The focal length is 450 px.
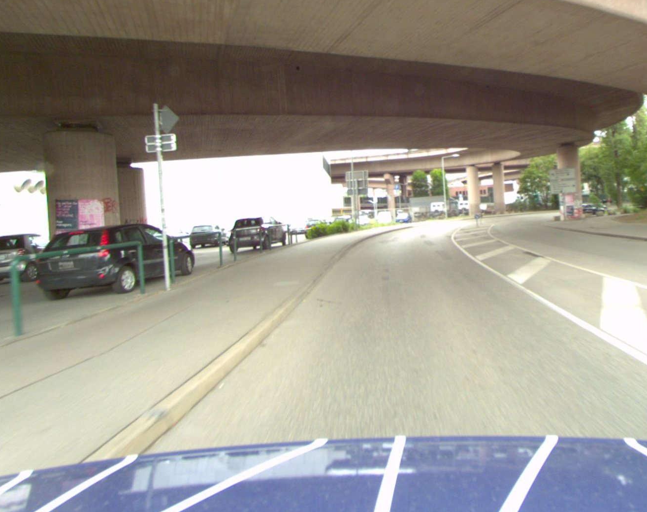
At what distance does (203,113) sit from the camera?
16542mm

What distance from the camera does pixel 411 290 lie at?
9130 millimetres

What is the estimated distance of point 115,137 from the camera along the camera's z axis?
1827 cm

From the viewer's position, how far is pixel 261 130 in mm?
19168

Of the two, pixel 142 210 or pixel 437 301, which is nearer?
pixel 437 301

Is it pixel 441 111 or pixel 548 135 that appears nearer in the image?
pixel 441 111

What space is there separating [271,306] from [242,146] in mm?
15840

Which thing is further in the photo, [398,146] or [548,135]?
[548,135]

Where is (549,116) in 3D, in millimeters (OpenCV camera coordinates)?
(14456, -8822, 25858)

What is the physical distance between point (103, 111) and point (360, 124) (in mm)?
9753

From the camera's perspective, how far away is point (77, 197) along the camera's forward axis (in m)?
15.7

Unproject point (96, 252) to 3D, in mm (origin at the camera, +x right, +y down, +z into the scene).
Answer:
(-4279, -128, 9728)

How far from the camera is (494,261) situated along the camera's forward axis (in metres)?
12.9

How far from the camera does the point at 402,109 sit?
1957 centimetres

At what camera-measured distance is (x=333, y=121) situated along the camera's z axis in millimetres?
18802

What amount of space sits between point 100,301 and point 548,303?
8.92 meters

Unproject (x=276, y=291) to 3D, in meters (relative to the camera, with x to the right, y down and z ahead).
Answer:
(-0.83, 0.68, 9.35)

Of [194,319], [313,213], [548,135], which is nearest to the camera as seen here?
[194,319]

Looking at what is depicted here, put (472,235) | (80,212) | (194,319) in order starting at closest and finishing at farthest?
(194,319) → (80,212) → (472,235)

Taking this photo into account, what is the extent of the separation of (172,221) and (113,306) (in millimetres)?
71253

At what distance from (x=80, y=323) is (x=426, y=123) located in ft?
56.4

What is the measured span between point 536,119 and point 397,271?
18.8 metres

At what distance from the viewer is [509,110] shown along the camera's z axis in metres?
23.3
